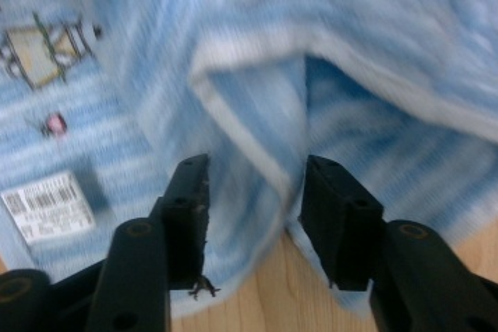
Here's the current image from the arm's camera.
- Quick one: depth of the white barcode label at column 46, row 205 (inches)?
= 5.5
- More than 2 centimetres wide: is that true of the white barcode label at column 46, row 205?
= Yep.
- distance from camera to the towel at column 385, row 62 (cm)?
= 9.8
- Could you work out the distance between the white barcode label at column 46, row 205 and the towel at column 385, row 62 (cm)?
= 15.1
